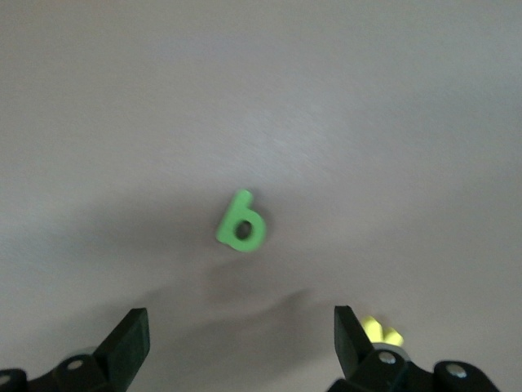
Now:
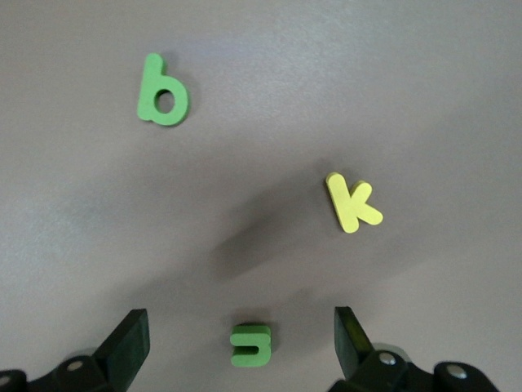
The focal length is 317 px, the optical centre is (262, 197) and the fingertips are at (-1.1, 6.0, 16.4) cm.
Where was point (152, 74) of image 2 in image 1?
[238, 206]
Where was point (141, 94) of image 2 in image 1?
[224, 219]
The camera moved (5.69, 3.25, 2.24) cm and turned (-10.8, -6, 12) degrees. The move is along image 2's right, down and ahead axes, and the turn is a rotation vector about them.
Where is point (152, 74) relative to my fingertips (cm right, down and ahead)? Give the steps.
Match in image 1: (238, 206)
Lens distortion: small
With the camera's turn undone = (238, 206) rotated by (10.8, 6, -12) degrees = (267, 148)
Disparity in x = 267 - 152 = 115 px
Pixels from centre = 267 - 262 = 5 px
Depth = (focal length · move right - pixels from centre · move ahead) / disparity = (317 · 5.69 - 5 · 2.24) / 115 = (1803.73 - 11.2) / 115 = 1792.53 / 115 = 15.6 cm
Right of the camera = (x - centre x) · depth / focal length = (152 - 262) · 15.6 / 317 = -5.4 cm
Down from the camera = (y - centre y) · depth / focal length = (74 - 197) · 15.6 / 317 = -6.1 cm
From the fingertips = (right, down, depth) - fingertips = (-5.4, -6.1, 15.6) - (-1.1, 6.0, 16.4) = (-4.3, -12.1, -0.8) cm
Between the fingers? no
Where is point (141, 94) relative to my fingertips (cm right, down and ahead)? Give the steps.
Match in image 1: (224, 219)
Lens distortion: small
With the camera's turn undone = (224, 219) rotated by (10.8, 6, -12) degrees = (256, 163)
Disparity in x = 256 - 141 = 115 px
Pixels from centre = 256 - 262 = -6 px
Depth = (focal length · move right - pixels from centre · move ahead) / disparity = (317 · 5.69 - (-6) · 2.24) / 115 = (1803.73 - (-13.44)) / 115 = 1817.17 / 115 = 15.8 cm
Right of the camera = (x - centre x) · depth / focal length = (141 - 262) · 15.8 / 317 = -6.0 cm
Down from the camera = (y - centre y) · depth / focal length = (94 - 197) · 15.8 / 317 = -5.1 cm
From the fingertips = (right, down, depth) - fingertips = (-6.0, -5.1, 15.8) - (-1.1, 6.0, 16.4) = (-4.9, -11.1, -0.6) cm
Between the fingers? no
